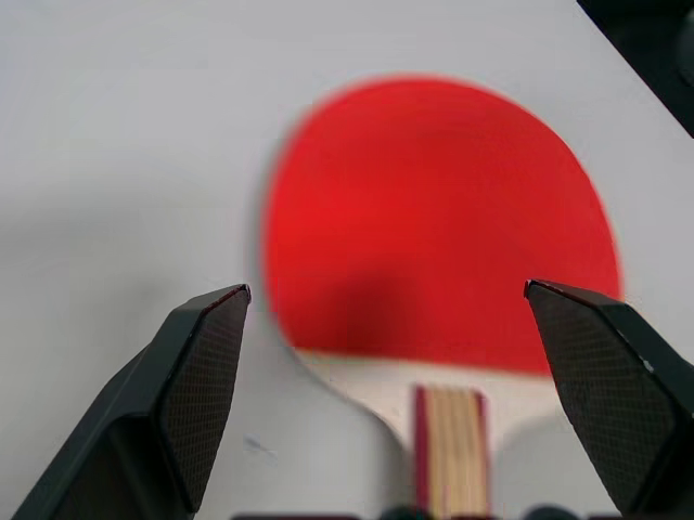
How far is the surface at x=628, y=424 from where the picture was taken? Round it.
7 centimetres
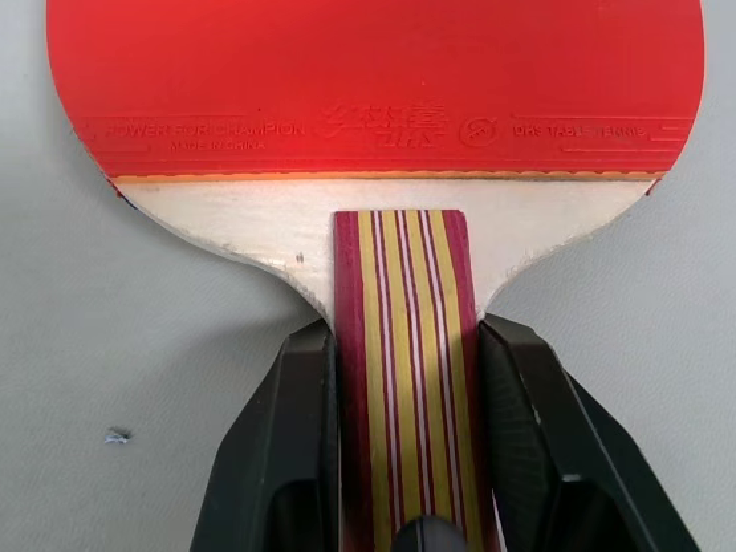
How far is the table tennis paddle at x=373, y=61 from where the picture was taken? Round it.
11 centimetres
